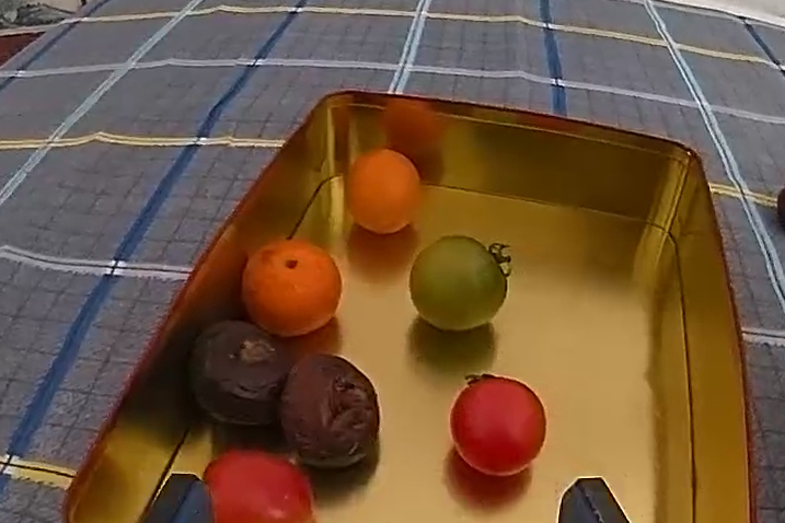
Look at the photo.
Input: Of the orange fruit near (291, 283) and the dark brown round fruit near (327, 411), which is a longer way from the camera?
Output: orange fruit
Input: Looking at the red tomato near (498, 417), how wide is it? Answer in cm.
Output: 3.0
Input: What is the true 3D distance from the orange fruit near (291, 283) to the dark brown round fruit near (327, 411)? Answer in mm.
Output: 58
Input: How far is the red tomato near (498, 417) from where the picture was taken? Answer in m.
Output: 0.201
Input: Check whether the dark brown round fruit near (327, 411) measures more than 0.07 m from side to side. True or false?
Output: false
